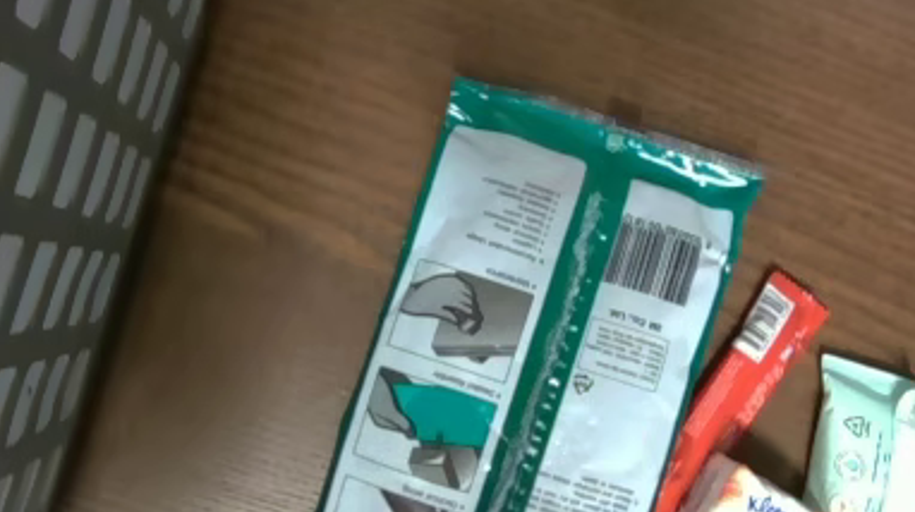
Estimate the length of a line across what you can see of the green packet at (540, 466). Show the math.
Real size ≈ 13.1 cm
Edges: (351, 406), (652, 503)
Apparent size = sqrt((652 - 351)^2 + (503 - 406)^2) = 316 px
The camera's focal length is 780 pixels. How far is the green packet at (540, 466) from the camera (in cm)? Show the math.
Depth = focal length * real size / apparent size = 780 * 13.1 / 316 = 32.3 cm
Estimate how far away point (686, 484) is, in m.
0.333
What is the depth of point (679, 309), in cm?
32.7
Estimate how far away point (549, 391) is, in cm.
32.2
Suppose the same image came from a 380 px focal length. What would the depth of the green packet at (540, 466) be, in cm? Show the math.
Depth = focal length * real size / apparent size = 380 * 13.1 / 316 = 15.8 cm
